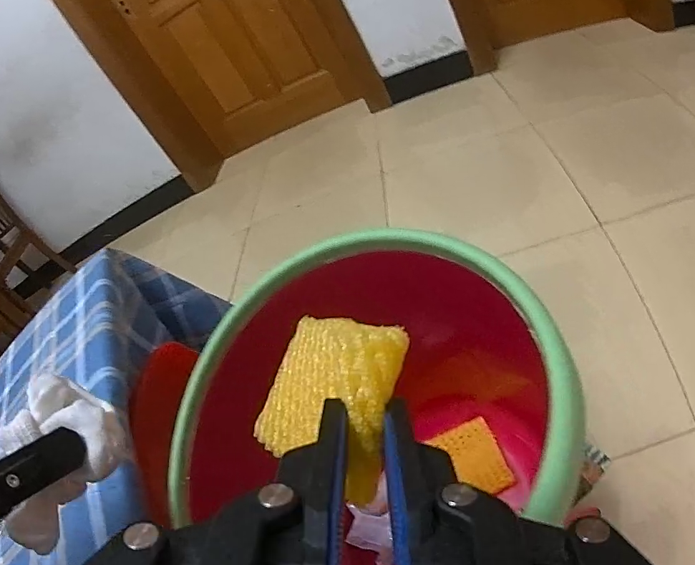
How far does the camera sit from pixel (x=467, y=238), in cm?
101.5 cm
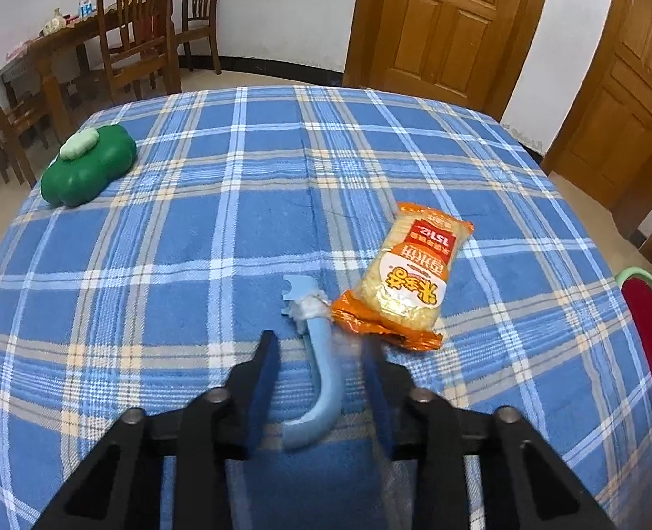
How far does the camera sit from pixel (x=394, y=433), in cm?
6.7 cm
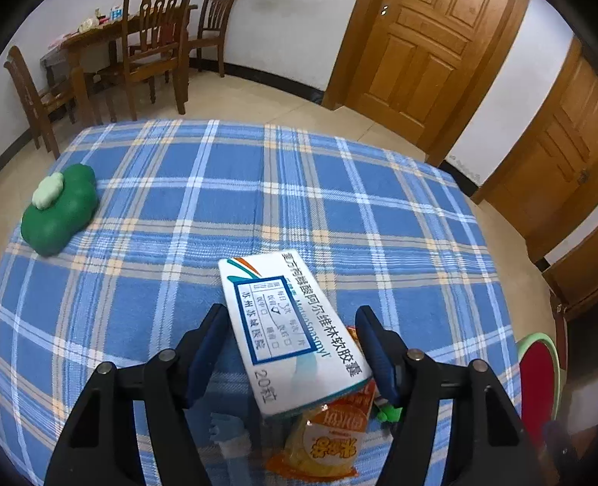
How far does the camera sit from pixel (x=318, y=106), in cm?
156.7 cm
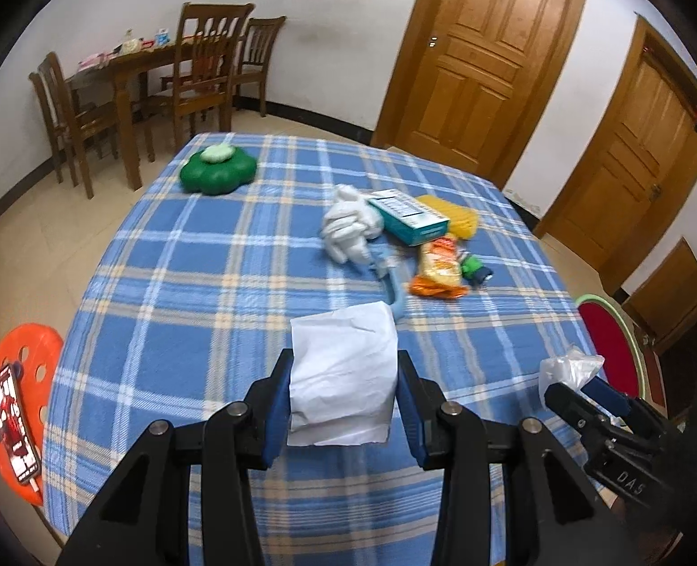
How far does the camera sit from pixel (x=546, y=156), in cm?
127.8 cm
